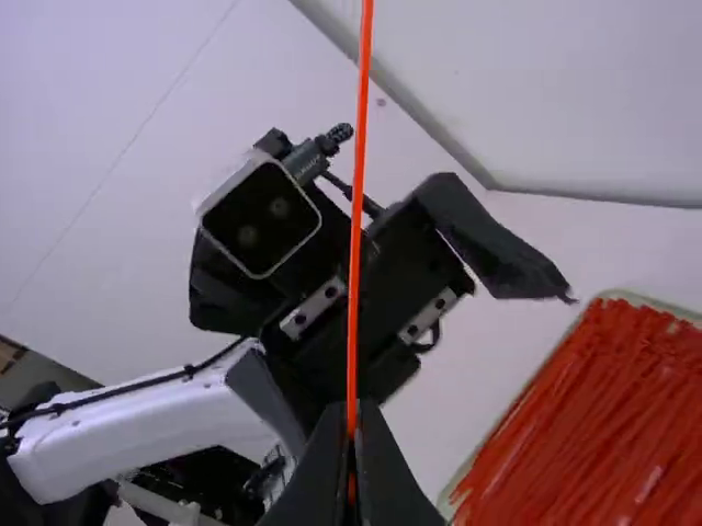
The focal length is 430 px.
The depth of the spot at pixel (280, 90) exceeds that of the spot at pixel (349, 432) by 69.9cm.
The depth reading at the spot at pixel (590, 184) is 67.7cm.
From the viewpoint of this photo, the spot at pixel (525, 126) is 66.2cm away.
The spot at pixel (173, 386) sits 30.5cm from the camera.
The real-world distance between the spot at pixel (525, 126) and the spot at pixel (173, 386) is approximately 61.3cm.
